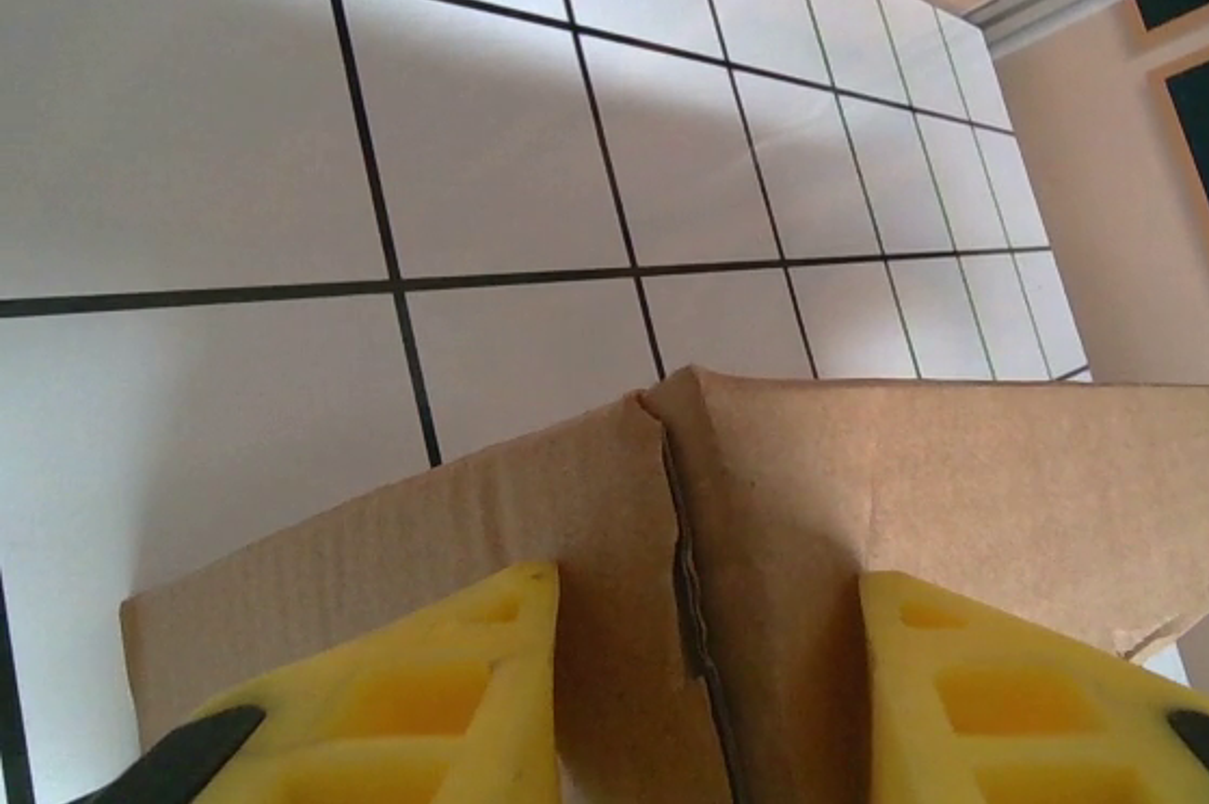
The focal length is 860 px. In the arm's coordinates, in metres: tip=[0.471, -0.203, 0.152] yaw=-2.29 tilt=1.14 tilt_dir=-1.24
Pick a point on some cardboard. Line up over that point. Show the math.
Cardboard: at (1034, 491)
Where the gripper would land: (203, 661)
Error right in the picture ≈ 0.059 m
Error up in the picture ≈ 0.021 m
Picture right, in the arm's axes = (cos(yaw), sin(yaw)) = (cos(-2.29), sin(-2.29)) = (-0.659, -0.752)
Picture up, in the arm's axes = (-sin(yaw), cos(yaw)) = (0.752, -0.659)
Move = error right × picture right + error up × picture up = 0.059 × (-0.659, -0.752) + 0.021 × (0.752, -0.659) = (-0.023, -0.058) m
Goal = tip + move = (0.471, -0.203) + (-0.023, -0.058) = (0.448, -0.261) m
Length of the move = √((-0.023)² + (-0.058)²) = 0.062 m
Lined up to begin with (within 0.02 m)? 0.062 ≥ 0.02, so no
